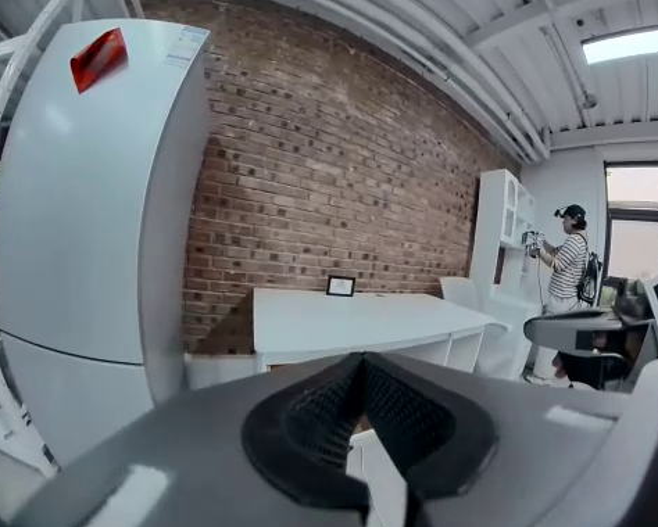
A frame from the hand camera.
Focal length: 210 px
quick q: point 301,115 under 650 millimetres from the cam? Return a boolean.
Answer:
False
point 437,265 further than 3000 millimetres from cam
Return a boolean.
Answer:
False
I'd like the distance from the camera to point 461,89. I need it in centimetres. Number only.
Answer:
123.4
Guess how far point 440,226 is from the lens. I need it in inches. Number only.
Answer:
60.5
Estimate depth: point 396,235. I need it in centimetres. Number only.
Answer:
137.4
